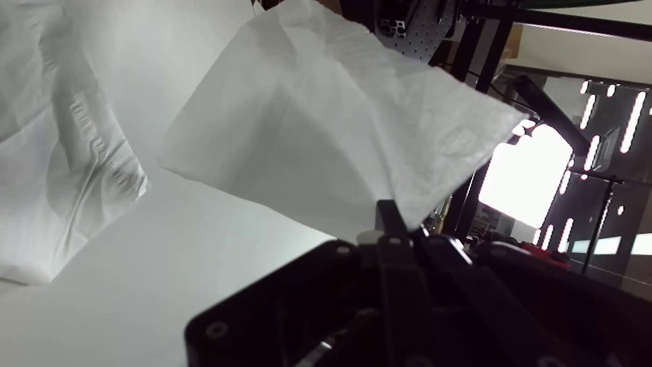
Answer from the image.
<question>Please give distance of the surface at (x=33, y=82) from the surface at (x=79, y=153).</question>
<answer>Approximately 0.057 m</answer>
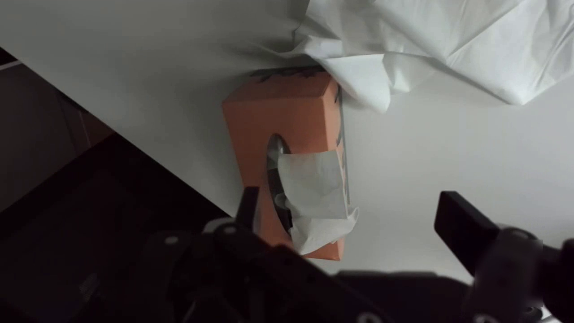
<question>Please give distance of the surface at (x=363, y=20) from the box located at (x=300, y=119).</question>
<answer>Approximately 0.138 m</answer>
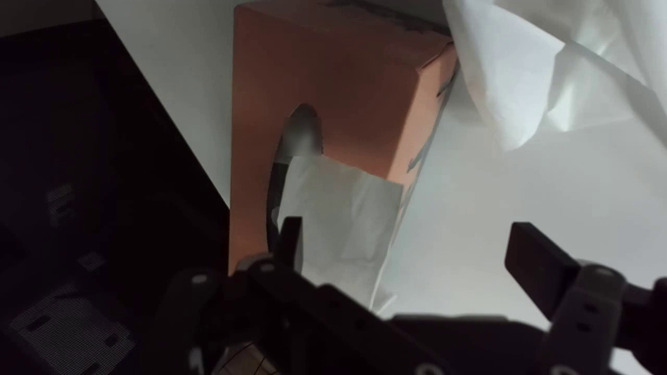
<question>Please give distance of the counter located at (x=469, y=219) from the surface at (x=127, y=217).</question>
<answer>Approximately 0.507 m</answer>
